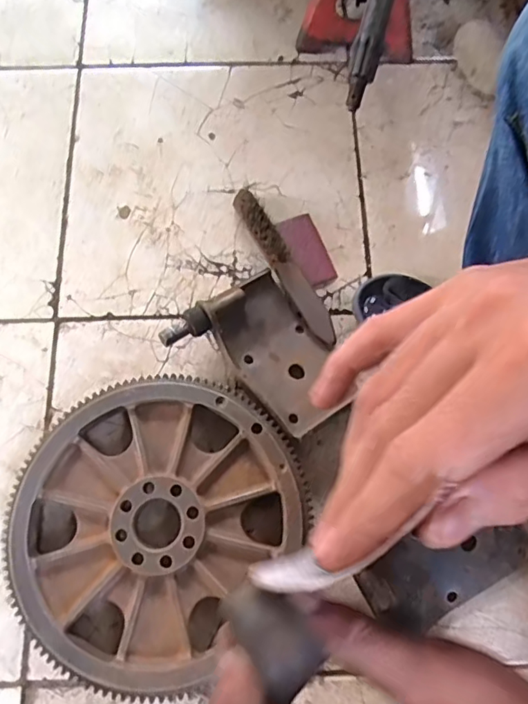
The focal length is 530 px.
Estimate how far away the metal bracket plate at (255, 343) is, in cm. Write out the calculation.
Edges: (200, 300), (301, 438)
Physical size across the view ~ 20.6 cm
Size in pixels = sqrt((301 - 200)**2 + (438 - 300)**2) = 171 px
Depth = focal length * physical size / size in pixels = 530 * 20.6 / 171 = 63.8 cm
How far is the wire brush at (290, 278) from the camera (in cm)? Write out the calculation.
Edges: (238, 191), (333, 347)
Physical size across the view ~ 23.4 cm
Size in pixels = sqrt((333 - 238)**2 + (347 - 191)**2) = 183 px
Depth = focal length * physical size / size in pixels = 530 * 23.4 / 183 = 67.8 cm
